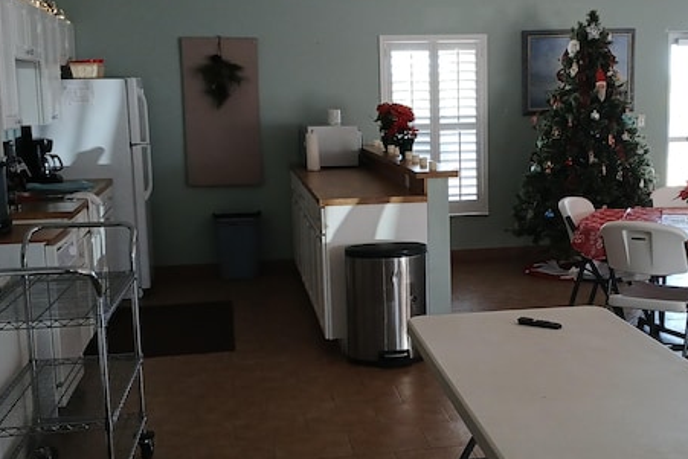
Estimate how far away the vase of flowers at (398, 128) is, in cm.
647.3
